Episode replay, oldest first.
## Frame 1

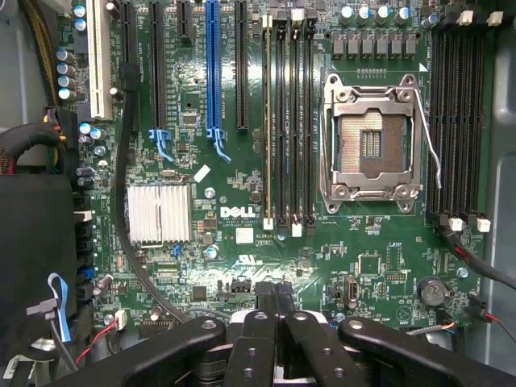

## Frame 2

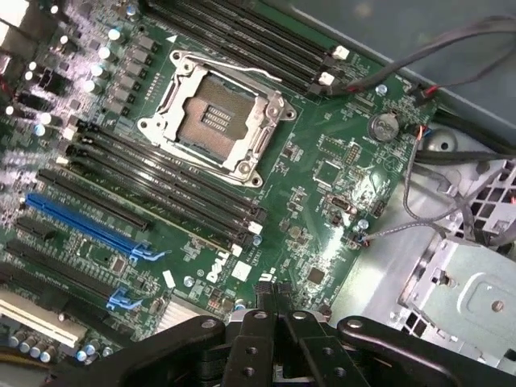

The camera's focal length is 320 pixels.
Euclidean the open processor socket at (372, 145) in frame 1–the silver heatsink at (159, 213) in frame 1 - 166 millimetres.
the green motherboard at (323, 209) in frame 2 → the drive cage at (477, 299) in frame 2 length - 110 millimetres.
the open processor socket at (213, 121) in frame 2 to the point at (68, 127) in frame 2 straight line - 106 millimetres.
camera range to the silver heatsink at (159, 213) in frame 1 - 234 millimetres.
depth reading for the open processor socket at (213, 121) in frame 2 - 236 millimetres.
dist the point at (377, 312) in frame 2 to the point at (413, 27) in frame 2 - 210 millimetres.
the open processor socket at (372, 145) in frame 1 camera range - 236 millimetres.
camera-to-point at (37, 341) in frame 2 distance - 251 millimetres.
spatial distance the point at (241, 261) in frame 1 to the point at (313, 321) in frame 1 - 142 millimetres.
